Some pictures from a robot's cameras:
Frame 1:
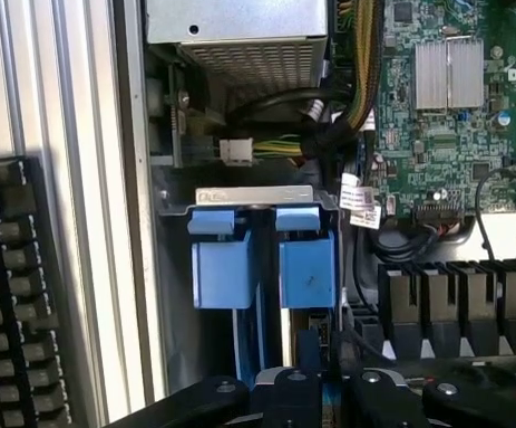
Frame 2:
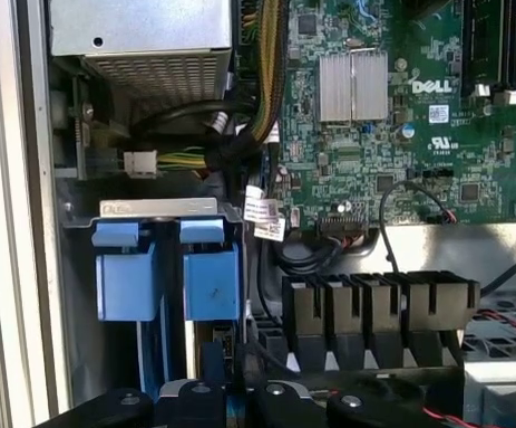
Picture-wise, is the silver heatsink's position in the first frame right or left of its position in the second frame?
Right.
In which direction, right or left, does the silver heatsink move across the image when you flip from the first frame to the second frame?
Left.
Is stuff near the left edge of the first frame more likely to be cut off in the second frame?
Yes.
